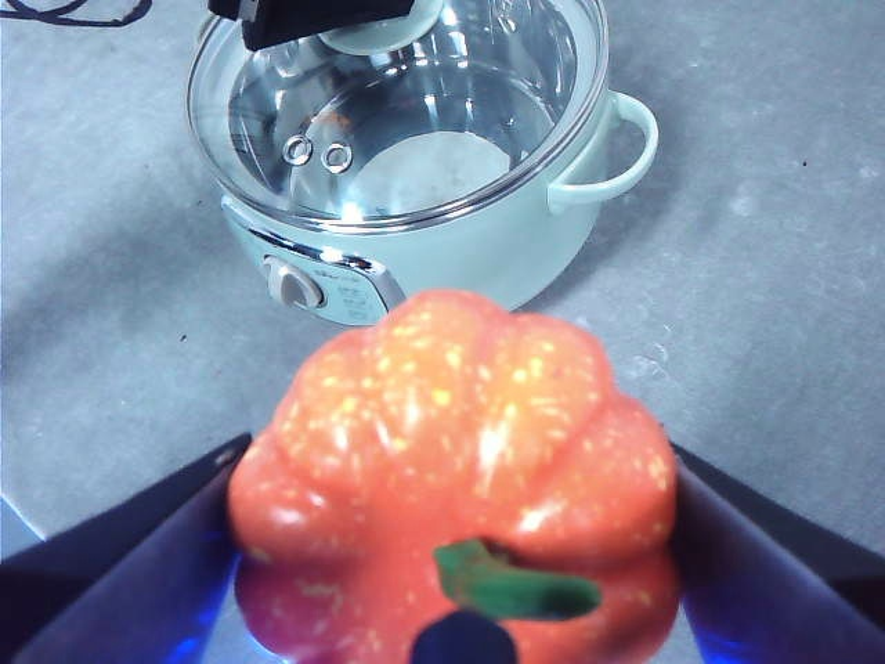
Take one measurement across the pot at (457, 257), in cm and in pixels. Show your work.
Real size: about 23.5 cm
Opposite edges: (210, 162), (651, 162)
Size in pixels = 651 - 210 = 441 px
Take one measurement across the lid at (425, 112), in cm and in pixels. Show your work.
Real size: about 22.1 cm
Opposite edges: (196, 136), (599, 95)
Size in pixels = sqrt((599 - 196)^2 + (136 - 95)^2) = 405 px
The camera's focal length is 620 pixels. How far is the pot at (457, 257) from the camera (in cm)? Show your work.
Depth = focal length * real size / size in pixels = 620 * 23.5 / 441 = 33.0 cm
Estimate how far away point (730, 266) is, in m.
0.423
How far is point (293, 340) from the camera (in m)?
0.444
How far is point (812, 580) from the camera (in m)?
0.067
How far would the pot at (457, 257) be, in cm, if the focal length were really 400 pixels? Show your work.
Depth = focal length * real size / size in pixels = 400 * 23.5 / 441 = 21.3 cm
